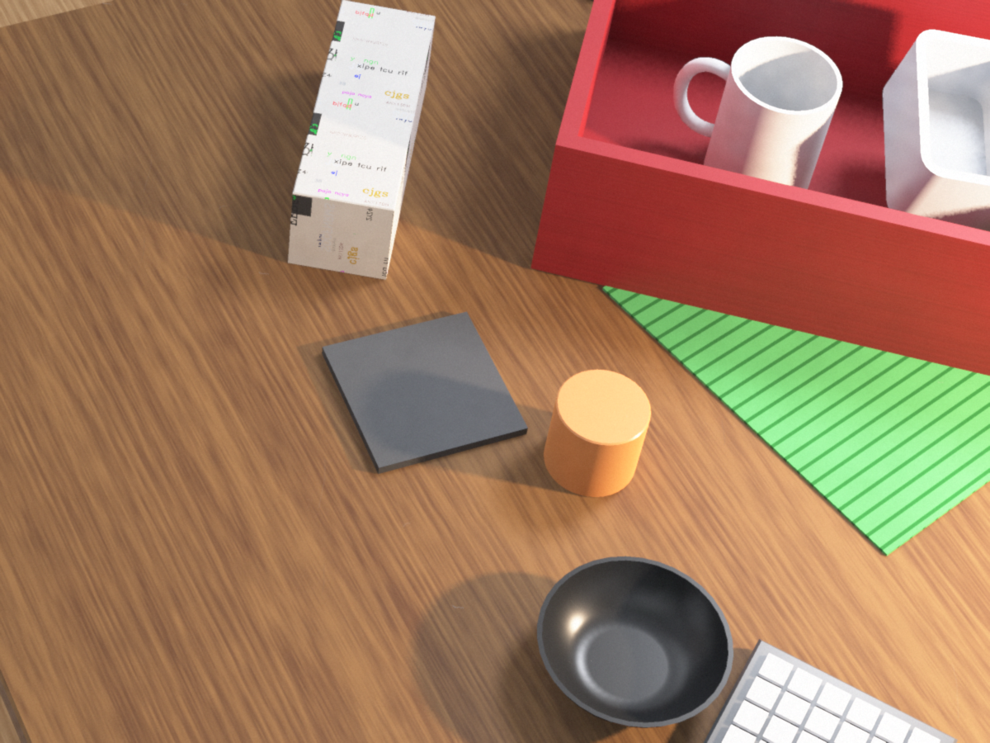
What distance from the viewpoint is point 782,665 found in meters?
1.243

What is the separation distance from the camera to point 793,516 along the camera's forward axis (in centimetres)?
133.5

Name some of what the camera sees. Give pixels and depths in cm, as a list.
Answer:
- cylinder (596,433): 128.6 cm
- tile (423,392): 135.4 cm

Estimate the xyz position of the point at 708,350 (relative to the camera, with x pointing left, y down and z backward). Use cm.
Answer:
(-14.5, -1.4, -141.2)

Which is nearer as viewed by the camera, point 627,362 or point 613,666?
point 613,666

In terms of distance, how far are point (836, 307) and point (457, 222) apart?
0.886ft

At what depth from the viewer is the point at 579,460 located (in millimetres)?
1299

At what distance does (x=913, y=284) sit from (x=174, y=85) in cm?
54.9

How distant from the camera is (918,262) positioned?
1362 millimetres

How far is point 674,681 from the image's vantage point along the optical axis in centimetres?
124.2

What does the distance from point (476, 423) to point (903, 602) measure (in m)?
0.292

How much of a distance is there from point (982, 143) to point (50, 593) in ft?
2.378

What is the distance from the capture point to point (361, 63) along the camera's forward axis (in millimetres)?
1450

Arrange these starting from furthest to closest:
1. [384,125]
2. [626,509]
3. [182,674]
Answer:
[384,125]
[626,509]
[182,674]

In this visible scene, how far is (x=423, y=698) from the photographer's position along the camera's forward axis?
121.8 centimetres

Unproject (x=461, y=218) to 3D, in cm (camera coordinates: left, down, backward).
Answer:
(2.3, -10.8, -146.5)

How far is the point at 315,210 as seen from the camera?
1.376 m

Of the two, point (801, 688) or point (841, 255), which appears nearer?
point (801, 688)
